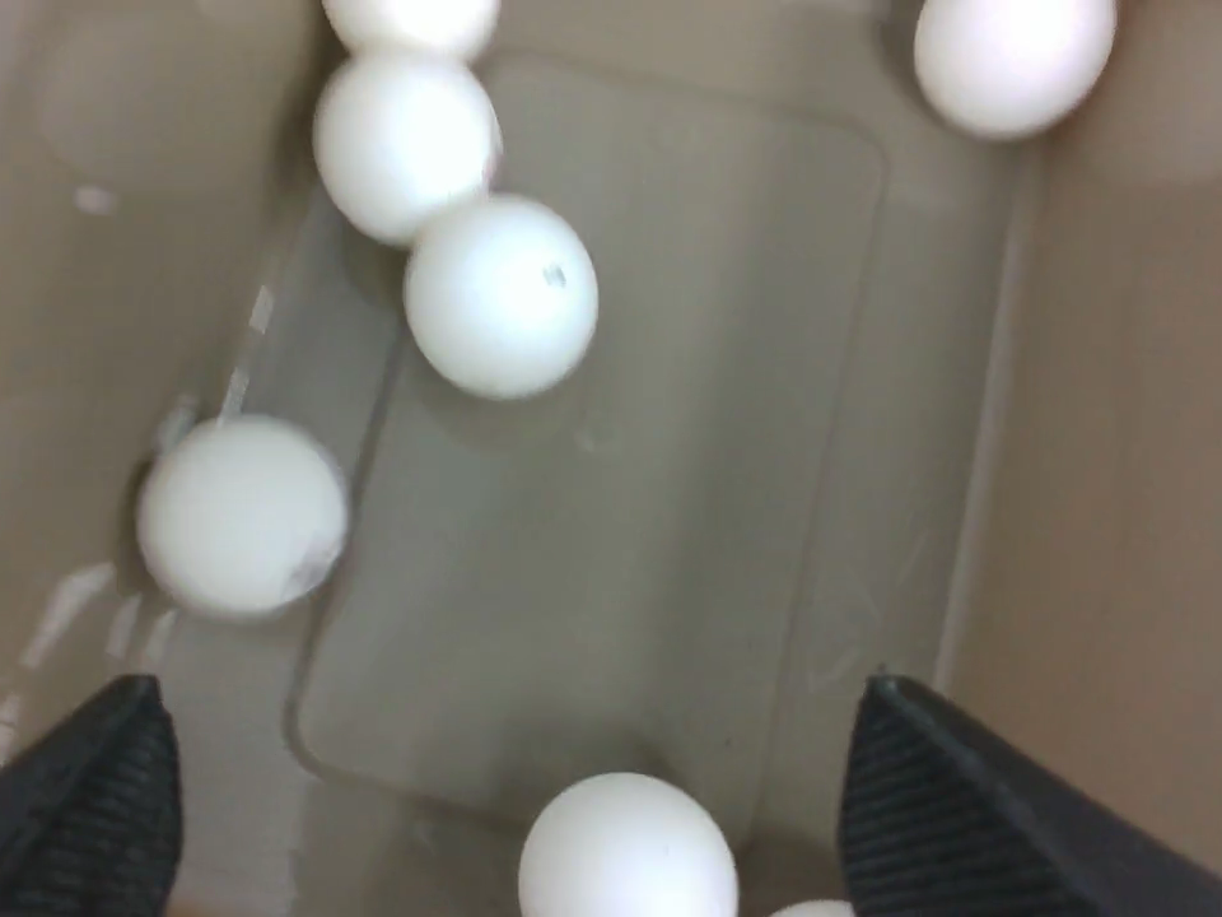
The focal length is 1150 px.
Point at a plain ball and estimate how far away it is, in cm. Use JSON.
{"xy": [624, 857], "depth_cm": 19.8}
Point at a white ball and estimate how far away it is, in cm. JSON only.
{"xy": [499, 269], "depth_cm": 23.4}
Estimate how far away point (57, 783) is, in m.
0.092
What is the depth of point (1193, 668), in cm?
17.1
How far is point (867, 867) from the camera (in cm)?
11.2
